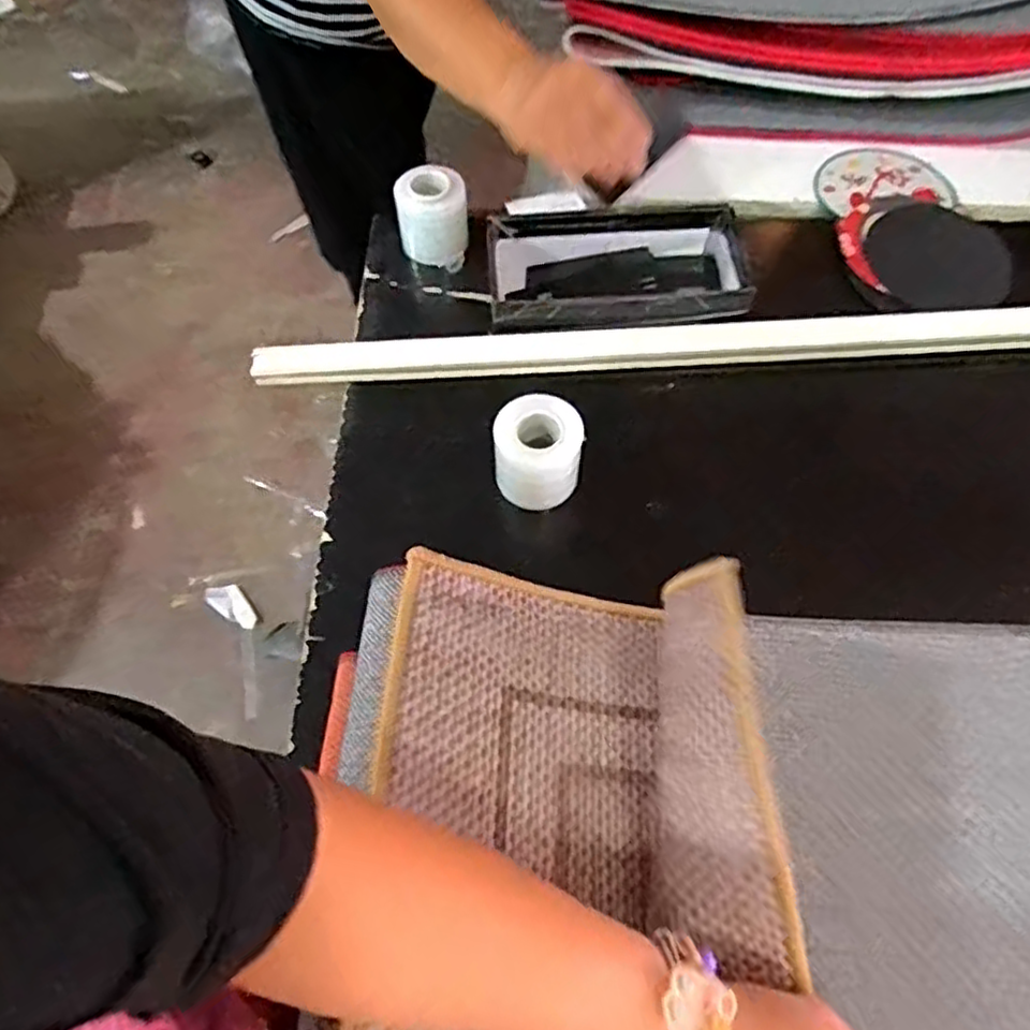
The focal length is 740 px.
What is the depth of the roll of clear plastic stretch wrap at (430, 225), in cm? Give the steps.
Endpoints: (431, 164), (449, 272)
Physical size ≈ 10.3 cm
Size in the image = sqrt((449 - 431)^2 + (272 - 164)^2) = 109 px
Depth = focal length * physical size / size in the image = 740 * 10.3 / 109 = 69.9 cm
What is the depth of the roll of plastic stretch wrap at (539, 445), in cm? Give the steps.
Endpoints: (538, 393), (538, 512)
Physical size ≈ 9.0 cm
Size in the image = 512 - 393 = 119 px
Depth = focal length * physical size / size in the image = 740 * 9.0 / 119 = 56.0 cm
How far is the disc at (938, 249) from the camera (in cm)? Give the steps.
Endpoints: (866, 255), (1011, 255)
Physical size ≈ 13.9 cm
Size in the image = 1011 - 866 = 145 px
Depth = focal length * physical size / size in the image = 740 * 13.9 / 145 = 70.9 cm
